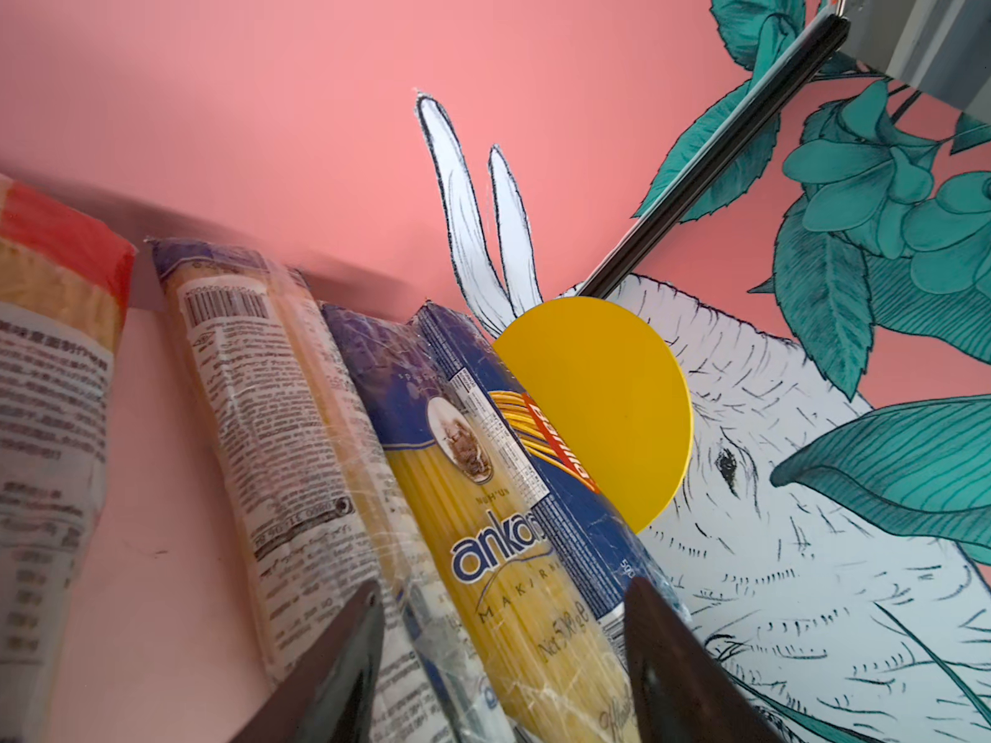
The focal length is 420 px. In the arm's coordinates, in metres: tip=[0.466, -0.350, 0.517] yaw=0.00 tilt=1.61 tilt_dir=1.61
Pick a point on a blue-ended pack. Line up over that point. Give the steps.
Blue-ended pack: at (606, 558)
Spot straight below the gripper: (370, 721)
Error right in the picture ≈ 0.118 m
Error up in the picture ≈ 0.114 m
Picture right, in the arm's axes = (cos(yaw), sin(yaw)) = (cos(0.00), sin(0.00)) = (1.000, 0.000)
Picture up, in the arm's axes = (-sin(yaw), cos(yaw)) = (0.000, 1.000)
Move = error right · picture right + error up · picture up = 0.118 · (1.000, 0.000) + 0.114 · (0.000, 1.000) = (0.118, 0.114) m
Target = tip + move = (0.466, -0.350) + (0.118, 0.114) = (0.584, -0.236) m
Length of the move = √(0.118² + 0.114²) = 0.164 m
Lined up already (within 0.02 m)? 0.164 ≥ 0.02, so no
